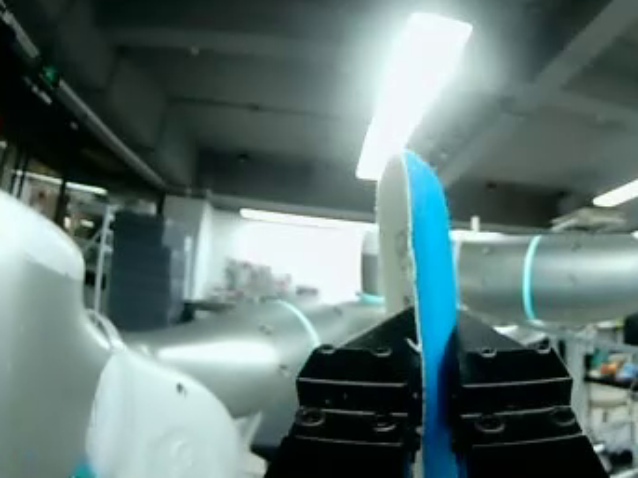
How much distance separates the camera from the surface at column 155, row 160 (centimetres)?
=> 521.0
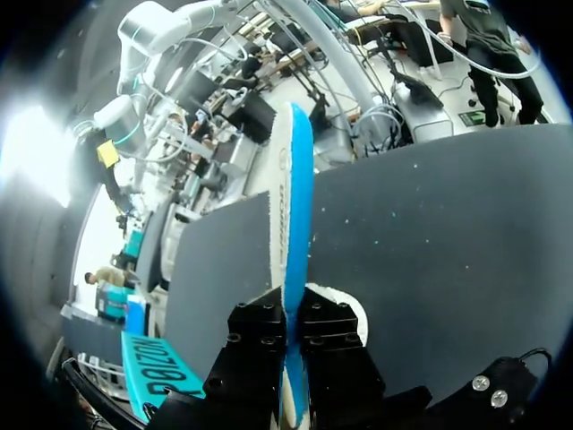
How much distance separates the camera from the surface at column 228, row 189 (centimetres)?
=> 204.0
